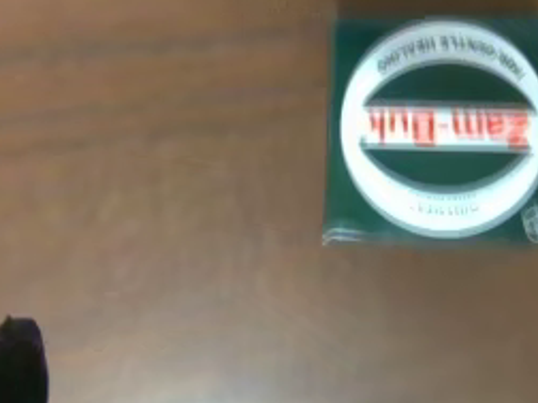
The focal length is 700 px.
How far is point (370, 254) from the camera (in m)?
0.213
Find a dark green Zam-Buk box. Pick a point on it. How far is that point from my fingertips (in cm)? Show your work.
Where the fingertips would meet: at (348, 381), depth: about 9.5 cm
Dark green Zam-Buk box: at (445, 141), depth: about 18.8 cm
Ahead = object depth - fingertip depth = 18.8 - 9.5 = 9.3 cm
Right of the fingertips: about 2.6 cm
Down from the fingertips: about -3.1 cm
Distance = sqrt(ahead^2 + right^2 + down^2) = sqrt(9.3^2 + 2.6^2 + (-3.1)^2) = 10.1 cm
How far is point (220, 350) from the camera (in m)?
0.212
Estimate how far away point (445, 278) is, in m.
0.213
